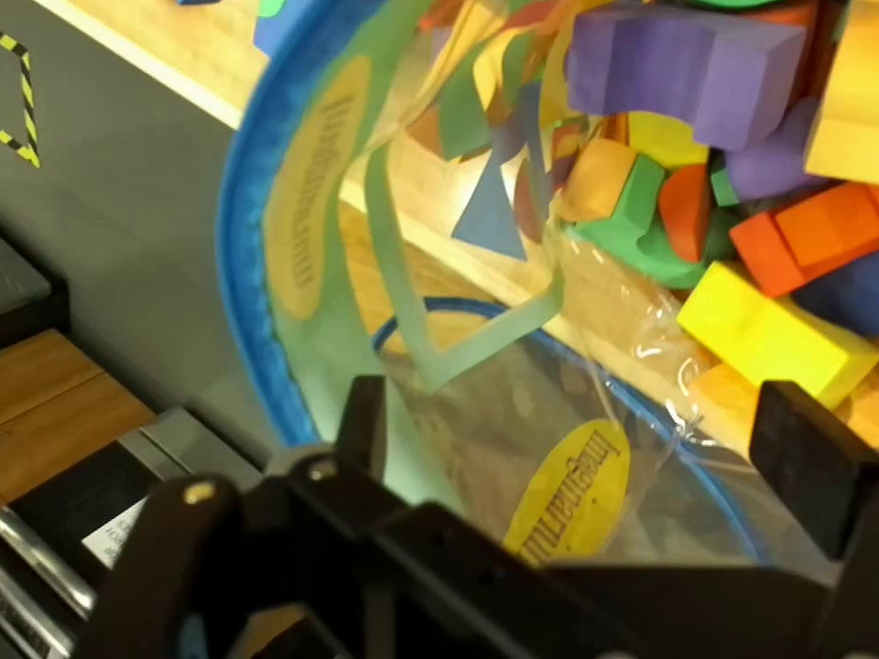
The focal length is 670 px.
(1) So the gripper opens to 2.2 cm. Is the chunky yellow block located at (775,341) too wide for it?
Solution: yes
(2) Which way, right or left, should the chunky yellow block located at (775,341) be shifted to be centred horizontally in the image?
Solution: left
